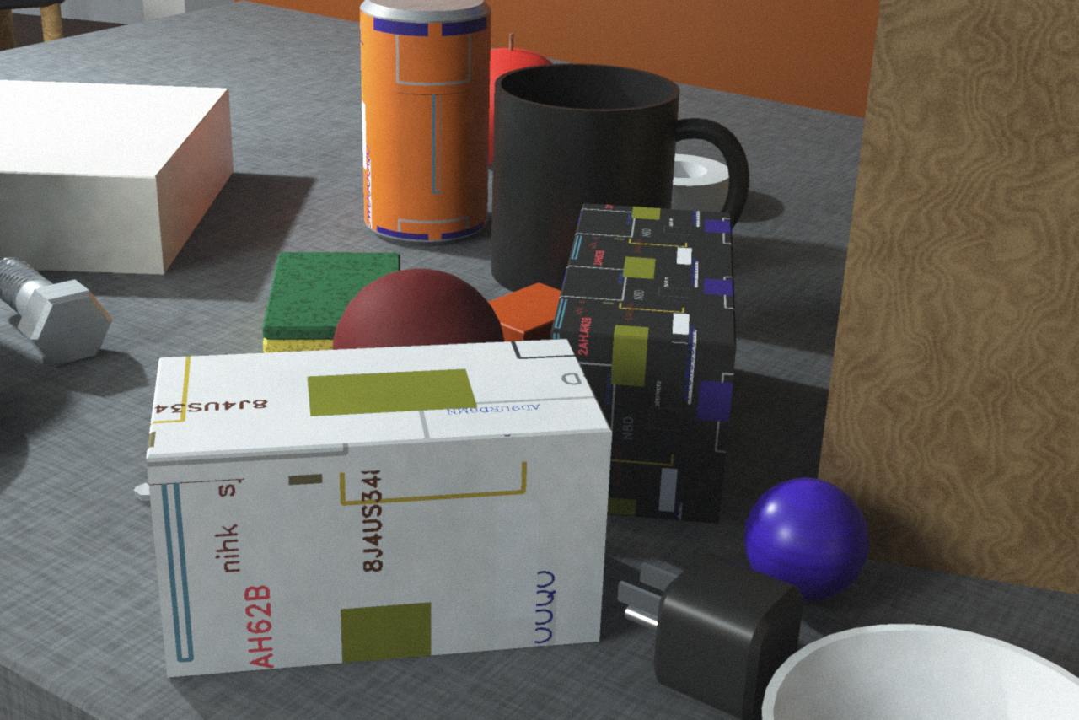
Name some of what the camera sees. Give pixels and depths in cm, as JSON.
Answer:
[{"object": "bolt", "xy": [54, 314], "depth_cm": 59.9}, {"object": "box", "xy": [376, 504], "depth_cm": 41.2}]

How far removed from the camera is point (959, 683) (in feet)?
1.357

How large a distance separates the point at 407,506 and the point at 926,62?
19.9 centimetres

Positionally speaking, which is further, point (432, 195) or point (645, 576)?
point (432, 195)

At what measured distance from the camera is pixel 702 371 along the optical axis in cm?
48.8

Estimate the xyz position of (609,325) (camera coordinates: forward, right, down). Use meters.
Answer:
(0.493, 0.024, -0.012)

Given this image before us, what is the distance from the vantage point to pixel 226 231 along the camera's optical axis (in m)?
0.765

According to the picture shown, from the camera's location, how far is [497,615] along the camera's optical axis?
43.6cm

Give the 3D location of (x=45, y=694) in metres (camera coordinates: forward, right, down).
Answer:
(0.423, -0.145, 0.098)

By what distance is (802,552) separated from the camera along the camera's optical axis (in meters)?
0.449

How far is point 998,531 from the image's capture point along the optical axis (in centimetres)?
47.9

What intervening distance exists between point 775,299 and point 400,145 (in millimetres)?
202

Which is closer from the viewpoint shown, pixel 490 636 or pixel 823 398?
pixel 490 636

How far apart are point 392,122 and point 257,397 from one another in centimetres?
32.6

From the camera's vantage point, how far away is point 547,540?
0.428 m

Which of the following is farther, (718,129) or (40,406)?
(718,129)

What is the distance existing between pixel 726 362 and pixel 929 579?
0.328ft

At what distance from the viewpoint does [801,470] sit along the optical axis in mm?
551
